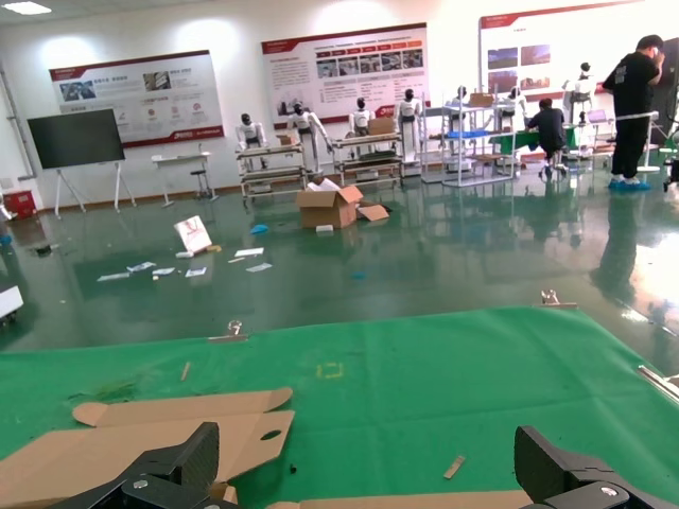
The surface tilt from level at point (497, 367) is 0°.
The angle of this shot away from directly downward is 74°.
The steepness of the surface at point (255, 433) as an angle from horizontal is 18°.
